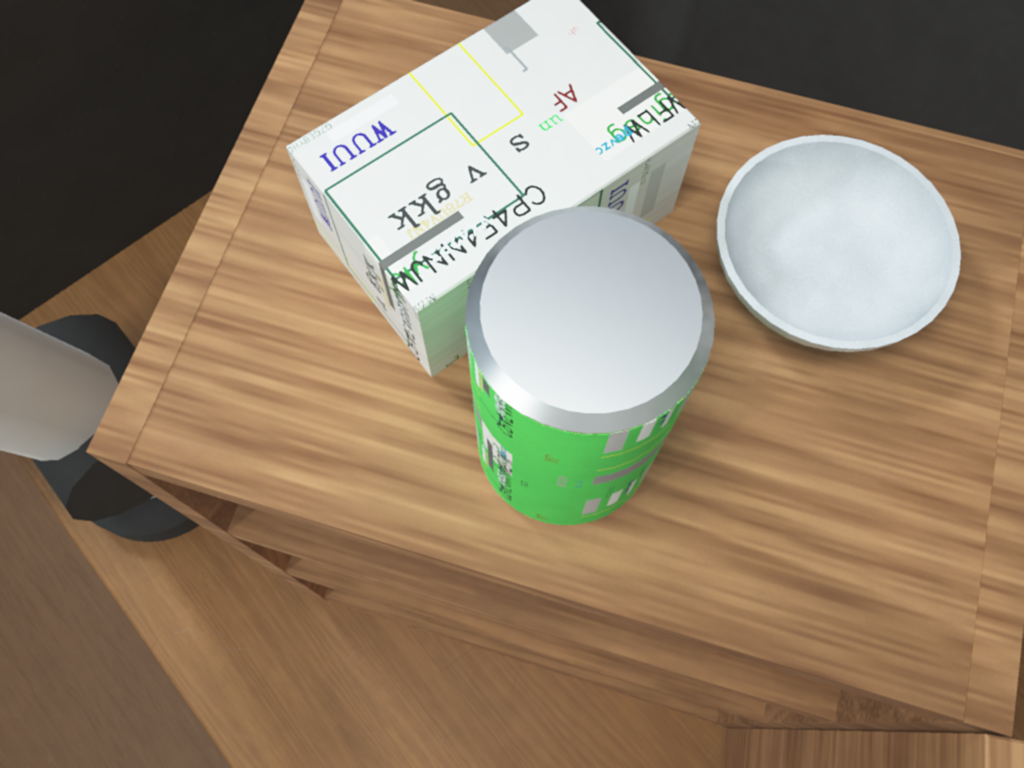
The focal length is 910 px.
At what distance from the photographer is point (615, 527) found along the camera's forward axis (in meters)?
0.340

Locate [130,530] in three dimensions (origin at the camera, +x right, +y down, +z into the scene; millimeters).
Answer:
(-303, 116, 723)

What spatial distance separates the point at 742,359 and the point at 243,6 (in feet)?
2.601

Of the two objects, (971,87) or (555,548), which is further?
(971,87)

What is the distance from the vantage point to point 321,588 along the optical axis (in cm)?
70.6

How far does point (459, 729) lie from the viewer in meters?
0.704

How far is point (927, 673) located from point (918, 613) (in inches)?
0.82

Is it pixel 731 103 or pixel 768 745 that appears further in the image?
pixel 768 745

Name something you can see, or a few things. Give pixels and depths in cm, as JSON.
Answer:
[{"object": "box", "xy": [488, 160], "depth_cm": 32.3}]

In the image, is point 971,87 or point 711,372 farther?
point 971,87

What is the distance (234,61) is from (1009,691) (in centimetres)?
95.0

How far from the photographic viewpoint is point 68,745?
157.6 centimetres

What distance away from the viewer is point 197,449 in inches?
13.79

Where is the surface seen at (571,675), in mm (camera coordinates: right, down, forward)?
(46, 225, 703)

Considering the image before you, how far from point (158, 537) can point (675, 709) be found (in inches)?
17.01

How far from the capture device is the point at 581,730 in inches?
27.74

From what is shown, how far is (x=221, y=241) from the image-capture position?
1.251 ft

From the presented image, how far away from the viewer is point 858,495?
345 mm
